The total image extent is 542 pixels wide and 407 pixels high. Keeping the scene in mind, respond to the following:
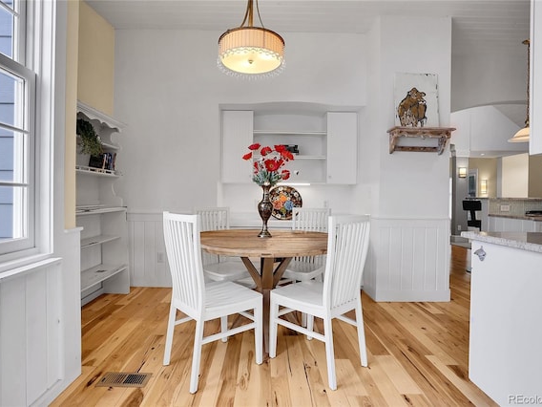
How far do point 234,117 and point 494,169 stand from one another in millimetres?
7718

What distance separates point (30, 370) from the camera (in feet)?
4.78

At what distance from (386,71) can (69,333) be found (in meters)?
3.44

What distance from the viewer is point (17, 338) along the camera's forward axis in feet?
4.51

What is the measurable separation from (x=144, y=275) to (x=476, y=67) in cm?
473

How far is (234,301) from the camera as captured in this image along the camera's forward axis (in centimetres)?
189

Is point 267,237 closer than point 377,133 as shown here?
Yes

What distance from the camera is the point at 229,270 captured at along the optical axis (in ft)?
8.41

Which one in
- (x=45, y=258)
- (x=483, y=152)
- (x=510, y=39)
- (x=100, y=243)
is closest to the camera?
(x=45, y=258)

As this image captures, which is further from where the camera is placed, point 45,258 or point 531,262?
point 45,258

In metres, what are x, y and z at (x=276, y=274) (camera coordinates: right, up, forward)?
(0.04, -0.51, 2.33)

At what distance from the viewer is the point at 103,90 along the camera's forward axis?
3.37 meters

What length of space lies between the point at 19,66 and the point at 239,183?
279 centimetres

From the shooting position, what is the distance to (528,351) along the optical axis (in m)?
1.35

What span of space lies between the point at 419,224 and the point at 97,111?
3.27 metres

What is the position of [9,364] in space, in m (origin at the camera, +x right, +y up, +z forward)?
(-1.10, -0.67, 1.33)

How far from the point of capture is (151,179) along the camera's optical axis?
3.64 metres

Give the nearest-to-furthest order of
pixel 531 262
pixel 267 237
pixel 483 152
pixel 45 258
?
pixel 531 262, pixel 45 258, pixel 267 237, pixel 483 152

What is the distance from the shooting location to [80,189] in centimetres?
304

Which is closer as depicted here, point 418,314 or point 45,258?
point 45,258

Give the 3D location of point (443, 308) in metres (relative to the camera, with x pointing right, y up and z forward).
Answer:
(1.65, -1.00, 3.13)

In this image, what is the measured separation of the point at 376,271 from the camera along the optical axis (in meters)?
3.33

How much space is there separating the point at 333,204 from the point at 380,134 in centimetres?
125
